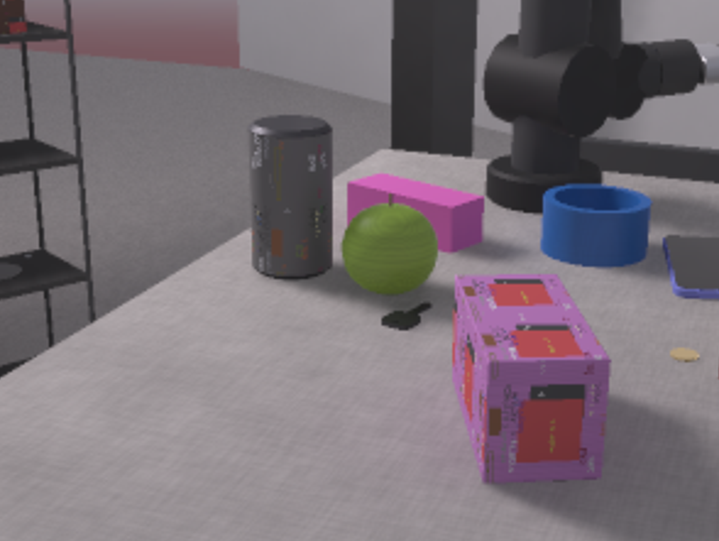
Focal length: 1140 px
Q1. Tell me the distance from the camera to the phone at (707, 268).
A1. Estimated at 92.9cm.

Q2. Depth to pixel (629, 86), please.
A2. Roughly 132.6cm.

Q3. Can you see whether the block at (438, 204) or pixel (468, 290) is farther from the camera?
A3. The farther one is the block at (438, 204).

